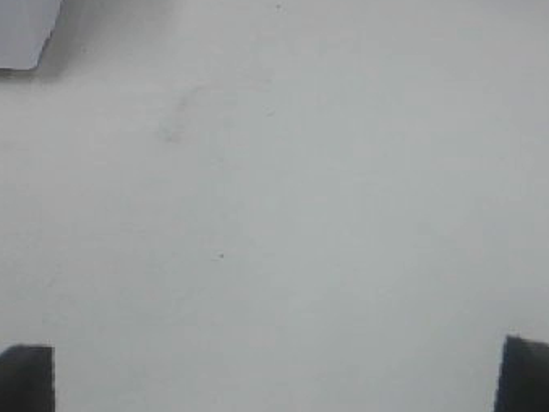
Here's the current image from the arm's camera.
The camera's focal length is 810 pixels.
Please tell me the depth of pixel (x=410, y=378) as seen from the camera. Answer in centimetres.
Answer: 40.4 cm
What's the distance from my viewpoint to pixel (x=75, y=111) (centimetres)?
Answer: 51.5 cm
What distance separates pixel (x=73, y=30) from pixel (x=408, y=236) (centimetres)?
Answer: 28.0 cm
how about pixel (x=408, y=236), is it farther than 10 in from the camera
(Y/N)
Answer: Y
